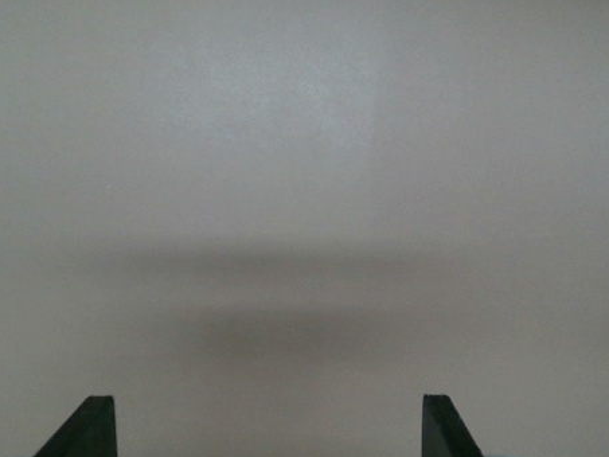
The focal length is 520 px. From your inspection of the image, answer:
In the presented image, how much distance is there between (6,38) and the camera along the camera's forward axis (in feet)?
1.701

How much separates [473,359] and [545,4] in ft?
1.274

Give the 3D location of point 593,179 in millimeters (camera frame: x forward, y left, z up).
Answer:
(562, -314, 54)

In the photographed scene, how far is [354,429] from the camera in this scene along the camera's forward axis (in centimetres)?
58.5

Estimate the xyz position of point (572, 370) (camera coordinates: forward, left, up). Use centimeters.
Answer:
(58.7, -30.0, -15.9)

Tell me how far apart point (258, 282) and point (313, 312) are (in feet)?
0.222

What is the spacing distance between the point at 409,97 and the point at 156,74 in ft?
0.865

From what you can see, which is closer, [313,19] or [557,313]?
[313,19]

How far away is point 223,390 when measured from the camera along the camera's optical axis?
1.881 feet

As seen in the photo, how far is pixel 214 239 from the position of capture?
0.553m

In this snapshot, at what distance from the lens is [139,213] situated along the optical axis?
546mm

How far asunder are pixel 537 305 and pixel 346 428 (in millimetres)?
250

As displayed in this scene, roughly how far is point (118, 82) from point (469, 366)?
0.484 meters

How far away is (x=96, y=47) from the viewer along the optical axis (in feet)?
1.717

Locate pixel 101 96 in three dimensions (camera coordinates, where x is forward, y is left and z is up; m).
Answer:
(0.530, 0.209, 0.137)

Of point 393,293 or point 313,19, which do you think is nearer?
point 313,19

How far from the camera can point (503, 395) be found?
587mm

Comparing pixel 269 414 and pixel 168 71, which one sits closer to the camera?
pixel 168 71

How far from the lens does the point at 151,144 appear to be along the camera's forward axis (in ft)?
1.765

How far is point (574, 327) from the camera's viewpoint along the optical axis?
0.581 metres

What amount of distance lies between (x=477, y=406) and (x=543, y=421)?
0.079m
